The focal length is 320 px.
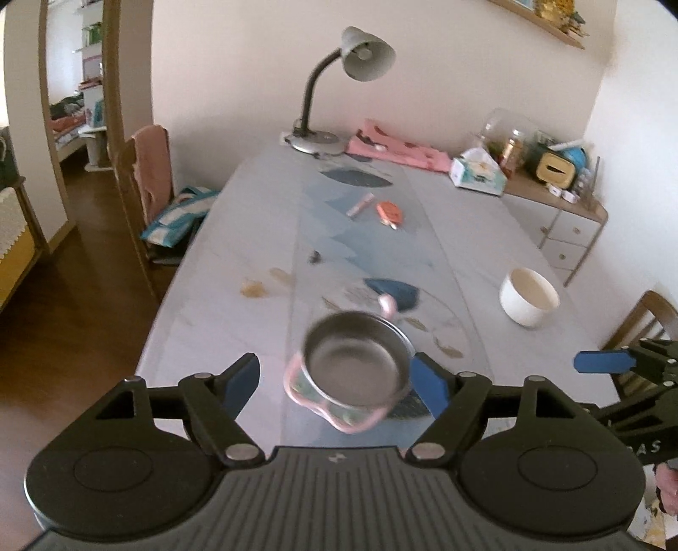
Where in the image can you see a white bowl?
[529,297]

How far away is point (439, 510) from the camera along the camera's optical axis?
0.04 meters

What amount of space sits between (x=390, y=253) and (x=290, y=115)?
78.8 centimetres

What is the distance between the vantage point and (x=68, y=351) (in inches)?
41.09

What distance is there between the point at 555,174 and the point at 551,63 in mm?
501

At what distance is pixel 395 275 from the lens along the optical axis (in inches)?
21.56

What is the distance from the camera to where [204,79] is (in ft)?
3.05

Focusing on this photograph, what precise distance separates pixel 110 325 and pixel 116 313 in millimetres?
74

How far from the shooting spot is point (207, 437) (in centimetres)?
6.5

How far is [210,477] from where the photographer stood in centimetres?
4.9

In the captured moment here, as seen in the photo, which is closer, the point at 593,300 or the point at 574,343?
the point at 574,343

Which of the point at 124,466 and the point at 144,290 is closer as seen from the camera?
the point at 124,466

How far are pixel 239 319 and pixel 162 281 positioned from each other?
0.89 metres

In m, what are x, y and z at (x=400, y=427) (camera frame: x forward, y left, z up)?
(0.347, -0.077, -0.172)

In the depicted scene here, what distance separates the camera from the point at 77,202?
1.89 meters

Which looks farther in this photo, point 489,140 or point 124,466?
point 489,140

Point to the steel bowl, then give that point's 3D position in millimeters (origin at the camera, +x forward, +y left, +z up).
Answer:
(358, 360), at (375, -27, -94)

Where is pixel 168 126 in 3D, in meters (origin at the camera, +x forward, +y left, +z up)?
(1.037, 0.673, 0.632)

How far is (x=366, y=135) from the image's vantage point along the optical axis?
41.00 inches
